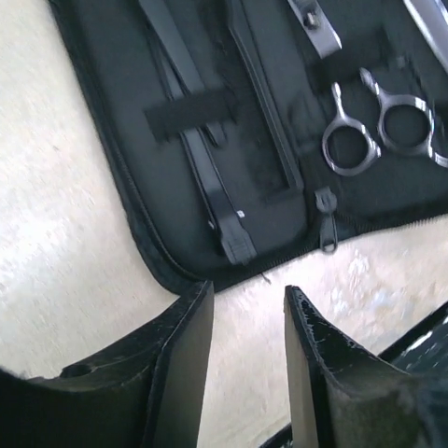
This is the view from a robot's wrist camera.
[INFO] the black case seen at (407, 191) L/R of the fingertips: Right.
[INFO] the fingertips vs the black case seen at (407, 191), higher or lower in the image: Lower.
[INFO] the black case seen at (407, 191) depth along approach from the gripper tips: 60 millimetres.
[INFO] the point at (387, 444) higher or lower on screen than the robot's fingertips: Lower.
